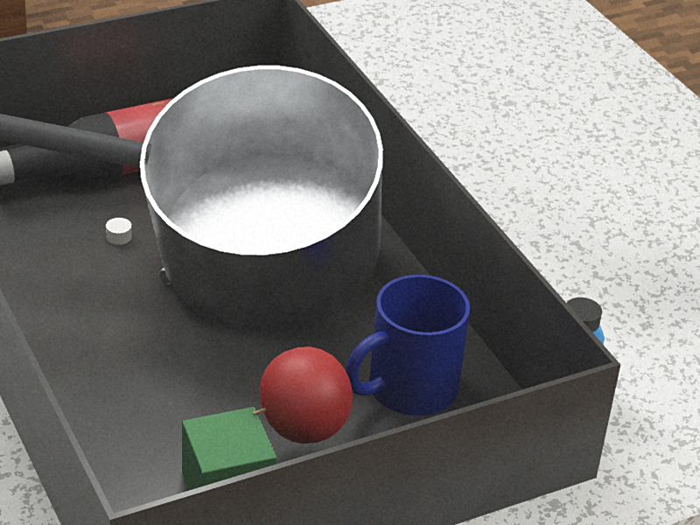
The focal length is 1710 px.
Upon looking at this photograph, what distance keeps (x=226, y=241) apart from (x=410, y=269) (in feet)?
0.552

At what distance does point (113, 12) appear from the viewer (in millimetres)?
3400

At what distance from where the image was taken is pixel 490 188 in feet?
5.374

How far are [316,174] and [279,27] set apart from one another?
0.230 m

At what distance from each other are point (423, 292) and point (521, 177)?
0.304 m

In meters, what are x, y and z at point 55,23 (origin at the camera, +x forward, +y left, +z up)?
(3.355, 0.579, 0.471)

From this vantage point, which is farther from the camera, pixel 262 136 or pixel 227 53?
pixel 227 53

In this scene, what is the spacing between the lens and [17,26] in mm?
3182

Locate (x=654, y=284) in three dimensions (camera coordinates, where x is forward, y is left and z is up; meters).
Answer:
(1.537, -0.274, -0.020)

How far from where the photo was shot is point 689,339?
4.857 feet

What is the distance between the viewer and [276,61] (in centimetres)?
172.4

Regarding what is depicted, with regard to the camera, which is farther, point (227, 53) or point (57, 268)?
point (227, 53)

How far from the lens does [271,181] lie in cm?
153.2

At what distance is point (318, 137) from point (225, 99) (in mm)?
93

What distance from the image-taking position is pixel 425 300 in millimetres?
1397

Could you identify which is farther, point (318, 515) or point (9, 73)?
point (9, 73)

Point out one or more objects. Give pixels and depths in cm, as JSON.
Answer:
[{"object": "mug", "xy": [412, 356], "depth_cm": 134.2}]

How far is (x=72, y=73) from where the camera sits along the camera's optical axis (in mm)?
1621
